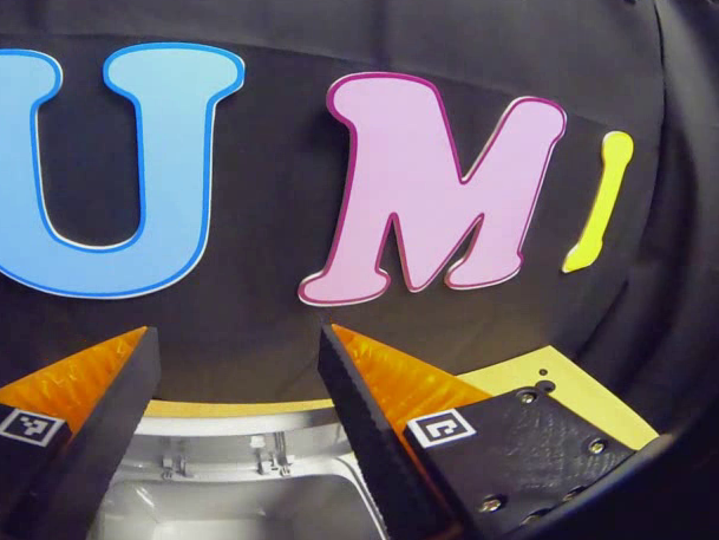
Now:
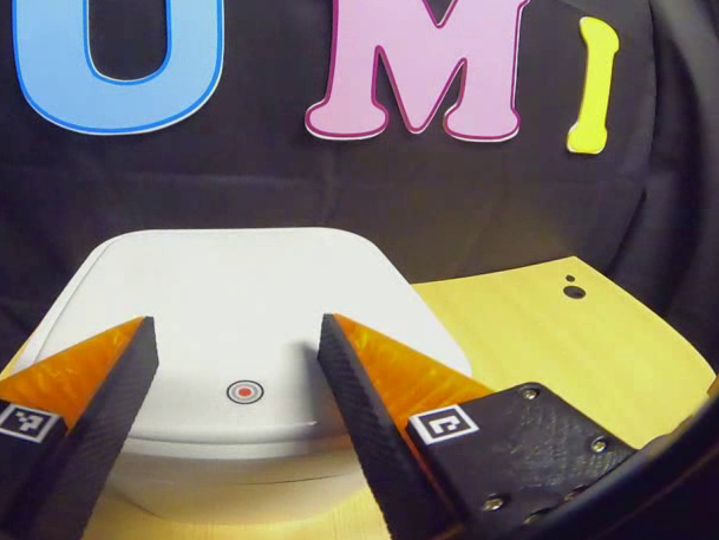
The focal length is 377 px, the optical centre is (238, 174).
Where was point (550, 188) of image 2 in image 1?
[539, 311]
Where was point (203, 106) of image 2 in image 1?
[183, 279]
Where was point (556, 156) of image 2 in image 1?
[549, 277]
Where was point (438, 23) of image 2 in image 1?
[464, 177]
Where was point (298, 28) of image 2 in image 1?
[300, 188]
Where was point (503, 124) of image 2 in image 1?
[506, 268]
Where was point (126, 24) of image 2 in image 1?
[88, 179]
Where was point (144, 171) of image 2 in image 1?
[117, 329]
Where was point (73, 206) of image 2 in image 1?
[43, 348]
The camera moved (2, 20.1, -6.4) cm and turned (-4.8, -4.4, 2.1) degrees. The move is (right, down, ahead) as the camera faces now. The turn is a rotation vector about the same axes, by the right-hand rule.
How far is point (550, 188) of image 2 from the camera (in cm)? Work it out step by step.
In image 1: (539, 311)
Lens distortion: too large to triangulate
Estimated depth ≈ 53.5 cm
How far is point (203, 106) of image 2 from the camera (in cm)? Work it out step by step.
In image 1: (183, 279)
Lens distortion: too large to triangulate
Estimated depth ≈ 49.3 cm
